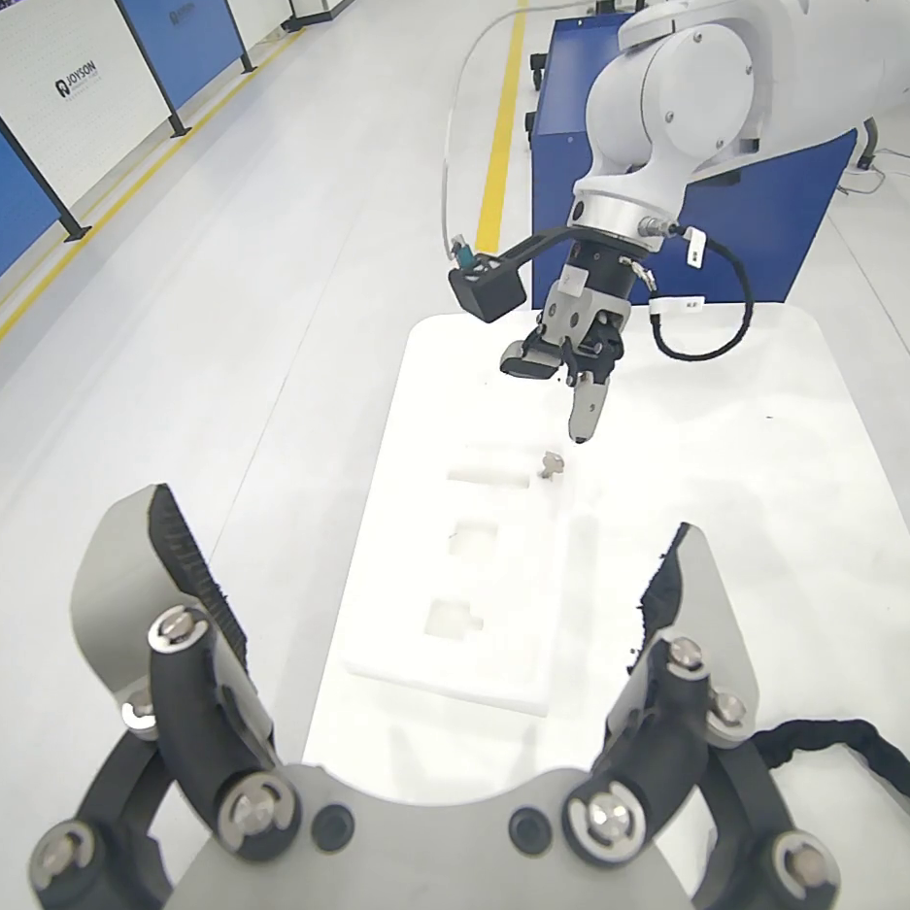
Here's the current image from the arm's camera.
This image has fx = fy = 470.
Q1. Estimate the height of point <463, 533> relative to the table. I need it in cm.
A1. approx. 2.5 cm

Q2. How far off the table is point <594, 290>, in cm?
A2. approx. 24.7 cm

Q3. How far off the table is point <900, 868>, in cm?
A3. approx. 0.0 cm

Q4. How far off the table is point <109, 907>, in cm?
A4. approx. 40.3 cm

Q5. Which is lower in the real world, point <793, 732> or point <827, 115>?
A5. point <793, 732>

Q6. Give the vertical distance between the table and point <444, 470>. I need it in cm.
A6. approx. 2.6 cm

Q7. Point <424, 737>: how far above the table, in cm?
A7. approx. 0.0 cm

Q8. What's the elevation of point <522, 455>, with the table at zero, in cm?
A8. approx. 2.7 cm

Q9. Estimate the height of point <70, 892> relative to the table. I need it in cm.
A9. approx. 40.3 cm

